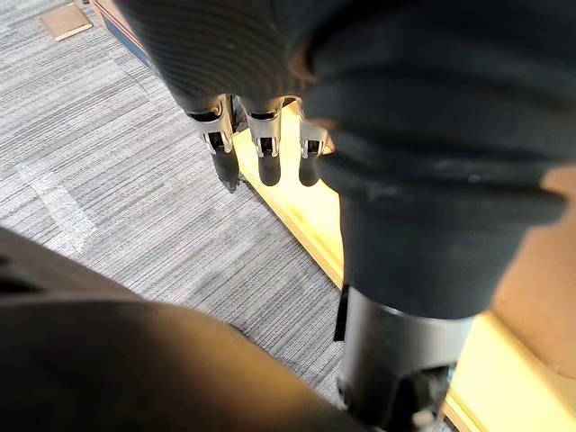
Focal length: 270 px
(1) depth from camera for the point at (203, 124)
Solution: roughly 0.125 m
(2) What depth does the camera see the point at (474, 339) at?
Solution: roughly 0.437 m
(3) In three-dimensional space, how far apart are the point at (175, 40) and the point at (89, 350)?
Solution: roughly 0.069 m
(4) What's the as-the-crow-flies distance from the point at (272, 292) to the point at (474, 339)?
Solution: roughly 0.383 m
